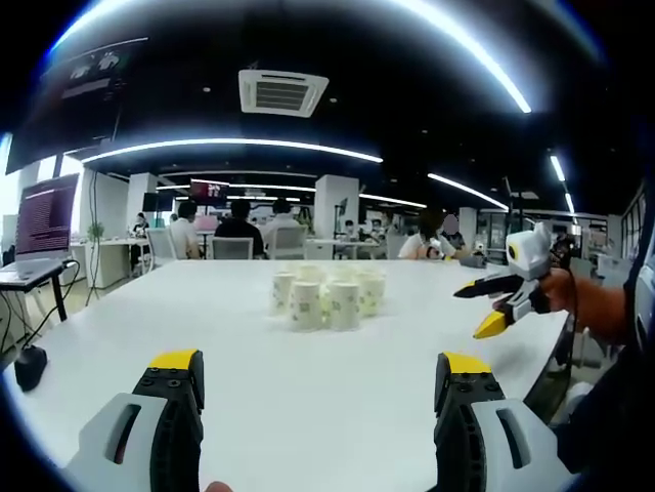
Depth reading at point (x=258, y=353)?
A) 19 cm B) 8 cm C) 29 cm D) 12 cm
C) 29 cm

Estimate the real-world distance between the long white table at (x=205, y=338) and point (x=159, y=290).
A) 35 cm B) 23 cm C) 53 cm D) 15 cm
A) 35 cm

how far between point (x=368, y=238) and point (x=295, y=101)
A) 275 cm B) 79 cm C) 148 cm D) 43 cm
A) 275 cm

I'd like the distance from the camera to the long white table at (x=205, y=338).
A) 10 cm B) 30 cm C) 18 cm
B) 30 cm

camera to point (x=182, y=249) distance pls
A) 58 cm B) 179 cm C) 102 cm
B) 179 cm

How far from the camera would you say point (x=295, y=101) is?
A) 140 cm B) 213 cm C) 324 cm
B) 213 cm

